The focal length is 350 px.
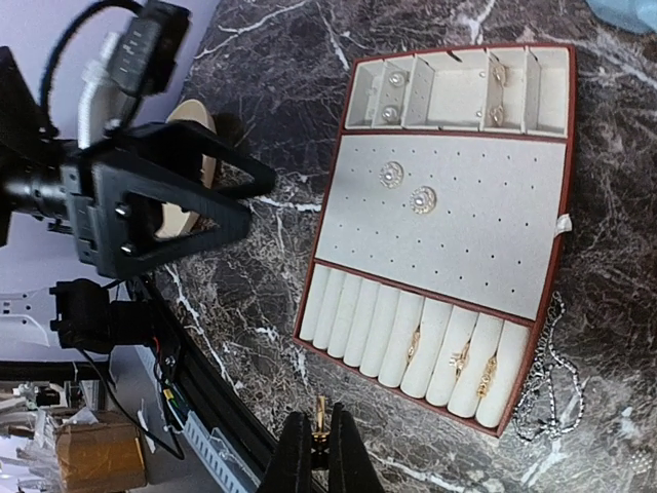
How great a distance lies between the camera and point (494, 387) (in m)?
0.153

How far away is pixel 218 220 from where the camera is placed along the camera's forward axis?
0.539 feet

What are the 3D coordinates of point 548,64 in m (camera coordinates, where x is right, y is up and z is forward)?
(0.125, 0.100, 0.146)

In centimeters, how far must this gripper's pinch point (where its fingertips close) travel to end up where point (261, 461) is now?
25.3

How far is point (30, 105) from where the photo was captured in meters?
0.153

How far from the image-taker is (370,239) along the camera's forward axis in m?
0.212

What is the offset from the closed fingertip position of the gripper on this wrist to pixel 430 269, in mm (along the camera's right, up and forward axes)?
(60, 40, 89)

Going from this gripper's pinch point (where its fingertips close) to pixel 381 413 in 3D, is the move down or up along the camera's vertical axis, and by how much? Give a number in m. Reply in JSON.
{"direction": "down", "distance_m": 0.060}

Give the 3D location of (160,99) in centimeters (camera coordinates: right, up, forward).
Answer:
(-26.8, 25.0, 51.9)

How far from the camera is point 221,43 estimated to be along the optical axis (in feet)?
1.447

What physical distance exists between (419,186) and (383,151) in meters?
0.036

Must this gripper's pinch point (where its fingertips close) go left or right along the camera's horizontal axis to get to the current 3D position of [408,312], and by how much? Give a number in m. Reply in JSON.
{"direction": "right", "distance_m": 0.049}

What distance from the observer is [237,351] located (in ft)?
1.075

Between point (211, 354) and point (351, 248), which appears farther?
point (211, 354)

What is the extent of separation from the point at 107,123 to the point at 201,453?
0.370m

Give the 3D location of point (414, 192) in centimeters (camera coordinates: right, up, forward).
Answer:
(5.4, 3.1, 19.2)

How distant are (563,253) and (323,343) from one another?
0.158 meters

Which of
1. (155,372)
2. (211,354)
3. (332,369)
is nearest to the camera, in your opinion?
(332,369)

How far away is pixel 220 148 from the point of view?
215 millimetres

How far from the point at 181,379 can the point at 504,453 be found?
37.7 centimetres

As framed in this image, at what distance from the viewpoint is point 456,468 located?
175 mm

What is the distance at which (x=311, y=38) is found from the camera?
1.007ft

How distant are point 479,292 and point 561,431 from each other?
0.093m

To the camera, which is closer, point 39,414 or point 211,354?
point 211,354

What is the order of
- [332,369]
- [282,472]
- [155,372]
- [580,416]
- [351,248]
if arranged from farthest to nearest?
[155,372]
[332,369]
[351,248]
[580,416]
[282,472]

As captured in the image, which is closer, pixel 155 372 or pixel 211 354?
pixel 211 354

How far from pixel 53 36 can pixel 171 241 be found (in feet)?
1.675
